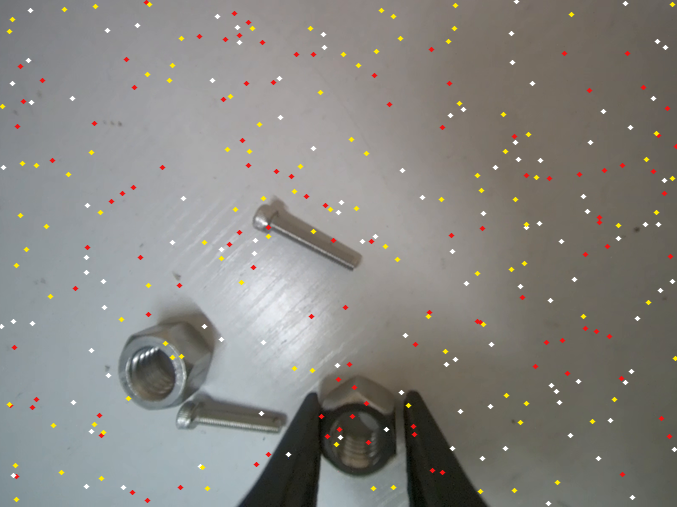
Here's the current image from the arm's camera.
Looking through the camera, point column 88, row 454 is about 11.8cm away.
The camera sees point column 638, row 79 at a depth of 7.6cm.
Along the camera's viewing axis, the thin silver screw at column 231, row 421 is 10.4cm out.
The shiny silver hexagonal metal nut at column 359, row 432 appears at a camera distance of 9.6cm.
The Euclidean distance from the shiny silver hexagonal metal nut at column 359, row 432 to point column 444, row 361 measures 3.6cm.
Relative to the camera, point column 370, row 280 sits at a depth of 9.5cm.
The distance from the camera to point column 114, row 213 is 10.7cm.
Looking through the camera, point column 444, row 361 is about 9.4cm away.
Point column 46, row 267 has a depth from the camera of 11.3cm.
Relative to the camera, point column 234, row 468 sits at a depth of 11.0cm.
